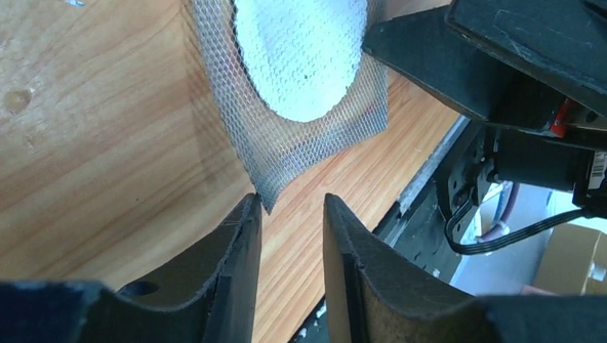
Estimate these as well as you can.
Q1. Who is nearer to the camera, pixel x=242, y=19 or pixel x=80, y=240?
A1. pixel x=80, y=240

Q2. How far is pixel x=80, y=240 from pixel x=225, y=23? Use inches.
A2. 3.1 inches

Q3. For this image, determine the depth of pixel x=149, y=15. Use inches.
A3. 4.8 inches

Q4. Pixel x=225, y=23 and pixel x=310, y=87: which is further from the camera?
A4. pixel x=310, y=87

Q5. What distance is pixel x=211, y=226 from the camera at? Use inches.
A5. 6.1 inches

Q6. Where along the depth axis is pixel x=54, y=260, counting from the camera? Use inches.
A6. 4.5 inches

